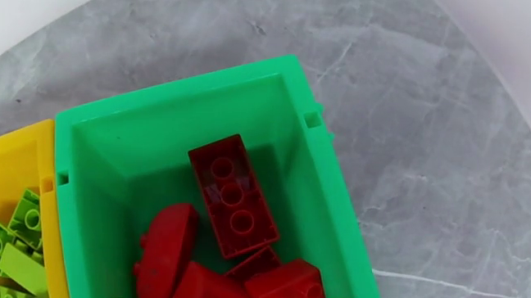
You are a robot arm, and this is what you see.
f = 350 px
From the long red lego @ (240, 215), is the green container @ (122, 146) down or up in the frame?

up

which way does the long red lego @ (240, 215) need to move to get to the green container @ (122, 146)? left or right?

left

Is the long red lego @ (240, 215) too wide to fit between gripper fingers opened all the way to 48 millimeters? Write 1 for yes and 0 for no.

0

